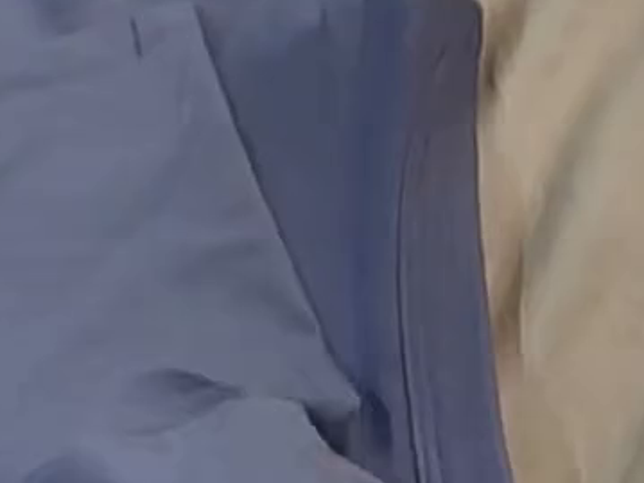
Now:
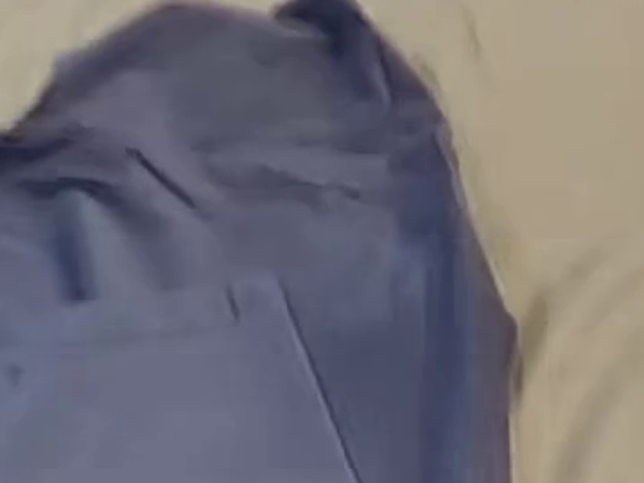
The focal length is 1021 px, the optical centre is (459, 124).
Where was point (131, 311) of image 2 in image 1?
[15, 58]
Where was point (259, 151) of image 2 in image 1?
out of view
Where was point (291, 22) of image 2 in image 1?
out of view
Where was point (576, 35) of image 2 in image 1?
out of view
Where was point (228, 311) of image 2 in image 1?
[128, 45]
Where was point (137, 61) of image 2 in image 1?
out of view
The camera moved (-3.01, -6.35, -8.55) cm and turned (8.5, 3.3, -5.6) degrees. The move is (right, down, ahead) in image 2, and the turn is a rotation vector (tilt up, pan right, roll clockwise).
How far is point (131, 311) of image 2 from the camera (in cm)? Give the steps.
Same point in image 1: (15, 58)
Lens distortion: too large to triangulate
Depth: about 39.2 cm
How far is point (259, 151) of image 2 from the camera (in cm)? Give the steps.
Same point in image 1: out of view, so can't triangulate
Depth: about 47.1 cm
